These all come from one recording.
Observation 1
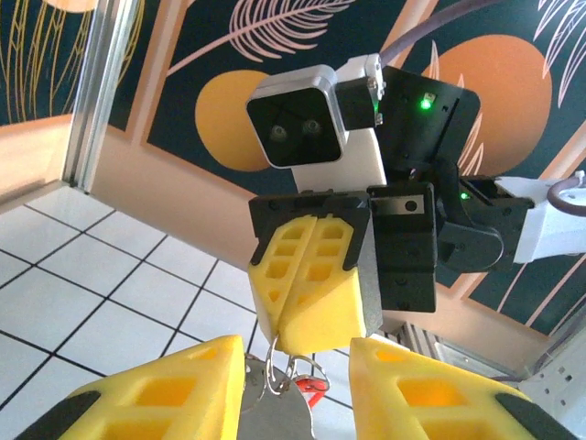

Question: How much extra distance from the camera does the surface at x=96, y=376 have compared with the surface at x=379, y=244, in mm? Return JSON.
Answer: {"result_mm": 185}

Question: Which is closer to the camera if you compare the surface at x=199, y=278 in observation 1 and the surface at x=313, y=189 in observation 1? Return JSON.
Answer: {"result": "surface at x=313, y=189 in observation 1"}

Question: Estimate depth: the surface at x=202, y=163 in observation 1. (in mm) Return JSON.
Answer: {"result_mm": 681}

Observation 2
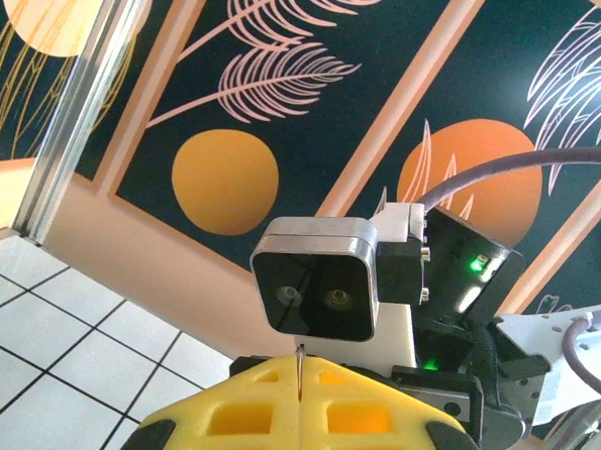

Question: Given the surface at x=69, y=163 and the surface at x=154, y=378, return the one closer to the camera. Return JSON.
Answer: {"result": "surface at x=154, y=378"}

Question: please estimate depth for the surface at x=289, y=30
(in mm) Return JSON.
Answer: {"result_mm": 596}

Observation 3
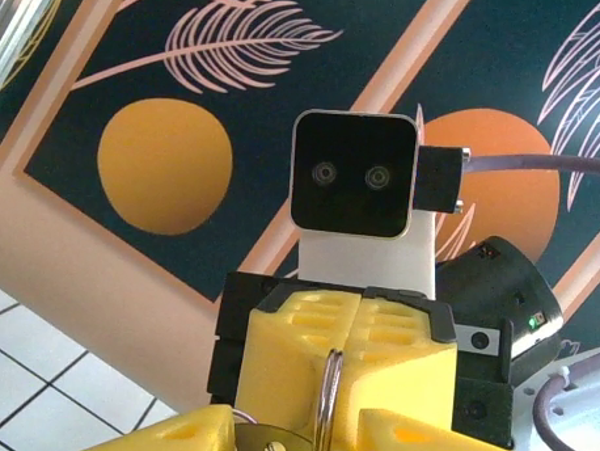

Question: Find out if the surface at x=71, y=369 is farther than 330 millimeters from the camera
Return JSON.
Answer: {"result": true}

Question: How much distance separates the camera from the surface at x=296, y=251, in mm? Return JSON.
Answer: {"result_mm": 684}

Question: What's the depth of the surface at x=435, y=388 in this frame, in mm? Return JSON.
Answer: {"result_mm": 111}

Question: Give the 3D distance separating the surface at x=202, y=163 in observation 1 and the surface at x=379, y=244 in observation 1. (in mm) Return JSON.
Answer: {"result_mm": 545}

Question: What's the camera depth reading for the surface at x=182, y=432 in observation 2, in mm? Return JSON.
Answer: {"result_mm": 60}

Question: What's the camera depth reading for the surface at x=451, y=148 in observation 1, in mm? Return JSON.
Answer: {"result_mm": 249}

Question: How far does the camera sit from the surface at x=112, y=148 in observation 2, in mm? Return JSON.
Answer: {"result_mm": 651}

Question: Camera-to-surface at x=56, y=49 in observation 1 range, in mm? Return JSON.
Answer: {"result_mm": 518}

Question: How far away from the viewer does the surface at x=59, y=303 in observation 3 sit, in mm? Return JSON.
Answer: {"result_mm": 696}

